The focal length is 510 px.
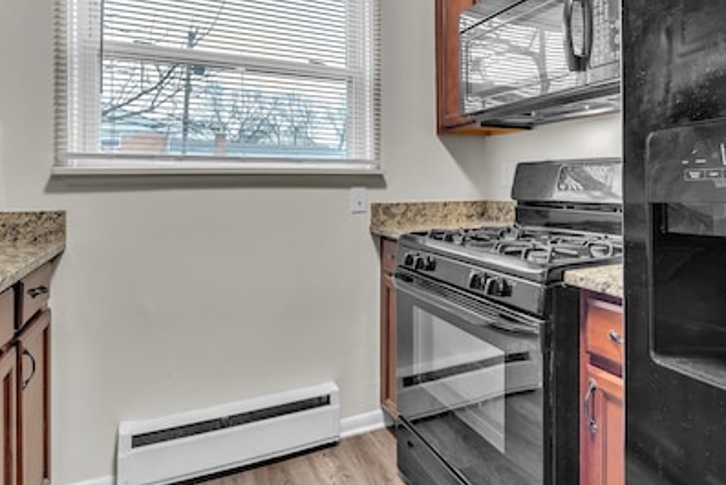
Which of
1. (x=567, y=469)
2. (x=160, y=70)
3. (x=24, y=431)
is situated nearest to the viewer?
(x=567, y=469)

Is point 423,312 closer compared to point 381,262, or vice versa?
point 423,312

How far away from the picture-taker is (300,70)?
87.0 inches

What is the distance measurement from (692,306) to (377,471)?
171 cm

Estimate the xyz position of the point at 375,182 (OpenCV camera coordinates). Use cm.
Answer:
(7, -30, 239)

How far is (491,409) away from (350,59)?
5.32 ft

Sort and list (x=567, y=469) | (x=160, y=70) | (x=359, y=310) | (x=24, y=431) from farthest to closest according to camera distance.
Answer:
(x=359, y=310) → (x=160, y=70) → (x=24, y=431) → (x=567, y=469)

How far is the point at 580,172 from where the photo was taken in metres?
1.96

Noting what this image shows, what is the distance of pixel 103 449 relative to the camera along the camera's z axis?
2.07 meters

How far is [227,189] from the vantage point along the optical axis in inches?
84.3

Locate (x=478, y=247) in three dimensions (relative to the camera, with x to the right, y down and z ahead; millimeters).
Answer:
(387, 12, 1658)

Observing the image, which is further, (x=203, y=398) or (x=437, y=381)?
(x=203, y=398)

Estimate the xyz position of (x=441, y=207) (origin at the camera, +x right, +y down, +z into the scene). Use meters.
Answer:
(0.41, -0.19, 2.54)

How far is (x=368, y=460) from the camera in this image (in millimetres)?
2233

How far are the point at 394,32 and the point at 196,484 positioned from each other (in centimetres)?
212

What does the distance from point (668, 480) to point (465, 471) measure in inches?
38.7

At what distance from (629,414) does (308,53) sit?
1942 mm

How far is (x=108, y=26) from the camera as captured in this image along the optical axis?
1920 millimetres

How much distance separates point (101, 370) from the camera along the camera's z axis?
6.71ft

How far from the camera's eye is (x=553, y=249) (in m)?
1.52

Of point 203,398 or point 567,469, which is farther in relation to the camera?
point 203,398

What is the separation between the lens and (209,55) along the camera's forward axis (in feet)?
6.77

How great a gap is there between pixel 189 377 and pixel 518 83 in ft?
5.65
